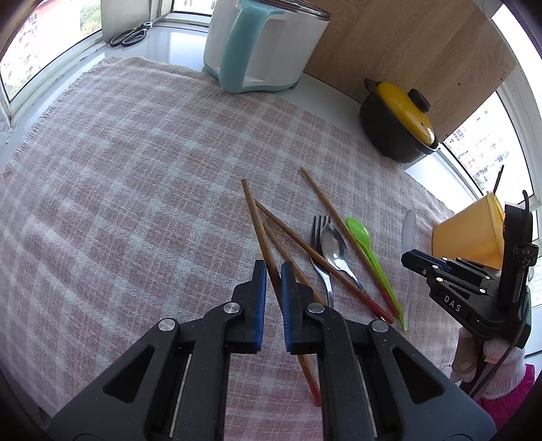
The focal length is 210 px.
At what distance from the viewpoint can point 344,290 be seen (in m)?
0.198

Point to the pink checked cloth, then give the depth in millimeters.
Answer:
(135, 187), 169 millimeters

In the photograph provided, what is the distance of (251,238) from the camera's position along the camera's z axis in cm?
18.9

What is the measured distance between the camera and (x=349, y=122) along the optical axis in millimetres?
326

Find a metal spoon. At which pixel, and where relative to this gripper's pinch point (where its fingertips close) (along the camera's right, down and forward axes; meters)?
(334, 243), offset (0.064, -0.006, 0.077)

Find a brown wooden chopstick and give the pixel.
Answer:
(257, 217)

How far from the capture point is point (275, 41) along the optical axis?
0.633ft

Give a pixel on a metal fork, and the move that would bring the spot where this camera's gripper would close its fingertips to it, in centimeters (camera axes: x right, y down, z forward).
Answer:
(318, 227), offset (4.9, -2.2, 8.4)

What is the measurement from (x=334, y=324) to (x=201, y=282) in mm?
125

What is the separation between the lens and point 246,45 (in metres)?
0.167

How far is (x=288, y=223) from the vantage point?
208mm

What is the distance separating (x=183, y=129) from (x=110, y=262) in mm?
160

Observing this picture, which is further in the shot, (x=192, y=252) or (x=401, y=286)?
(x=401, y=286)

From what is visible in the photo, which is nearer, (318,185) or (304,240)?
(304,240)

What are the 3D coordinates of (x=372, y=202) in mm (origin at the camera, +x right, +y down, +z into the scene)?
(136, -16, 261)

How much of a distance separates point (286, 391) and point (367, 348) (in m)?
0.139

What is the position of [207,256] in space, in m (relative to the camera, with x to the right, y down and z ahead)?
(-0.055, 0.035, 0.170)

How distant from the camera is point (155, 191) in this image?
175mm

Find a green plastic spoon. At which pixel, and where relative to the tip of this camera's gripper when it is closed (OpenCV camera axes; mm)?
(358, 231), offset (101, -16, 97)

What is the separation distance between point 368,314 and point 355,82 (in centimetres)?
41.8

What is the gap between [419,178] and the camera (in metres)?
0.350
